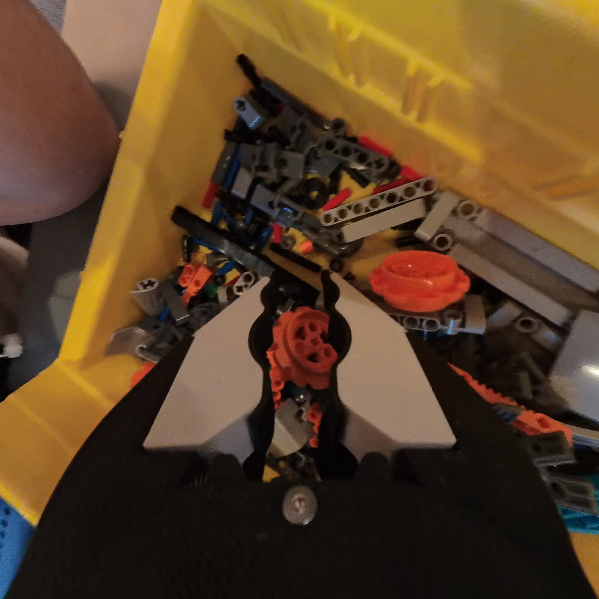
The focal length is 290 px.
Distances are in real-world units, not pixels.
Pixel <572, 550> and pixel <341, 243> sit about 126 mm from each other.
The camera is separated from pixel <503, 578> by 41 mm.
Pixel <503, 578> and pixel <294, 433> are 130 mm apart.
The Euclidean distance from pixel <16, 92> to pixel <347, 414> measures 165 mm.
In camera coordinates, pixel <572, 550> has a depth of 47 mm.
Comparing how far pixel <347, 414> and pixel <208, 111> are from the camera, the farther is pixel <208, 111>.
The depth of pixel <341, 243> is 149 mm.
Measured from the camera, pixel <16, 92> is 113 mm away.
